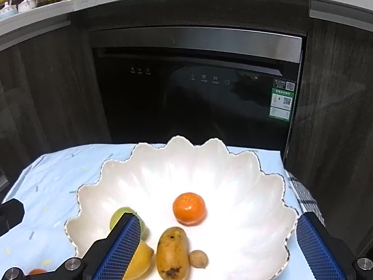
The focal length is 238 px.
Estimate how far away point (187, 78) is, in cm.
52.1
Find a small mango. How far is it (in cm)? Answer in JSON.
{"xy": [172, 256], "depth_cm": 23.4}
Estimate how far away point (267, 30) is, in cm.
38.9
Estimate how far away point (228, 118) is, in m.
0.54
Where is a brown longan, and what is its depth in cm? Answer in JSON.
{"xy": [198, 259], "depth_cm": 25.8}
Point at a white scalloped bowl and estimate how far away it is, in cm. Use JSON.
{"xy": [245, 193], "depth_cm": 33.8}
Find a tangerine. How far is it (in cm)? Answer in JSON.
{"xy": [189, 208], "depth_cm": 30.4}
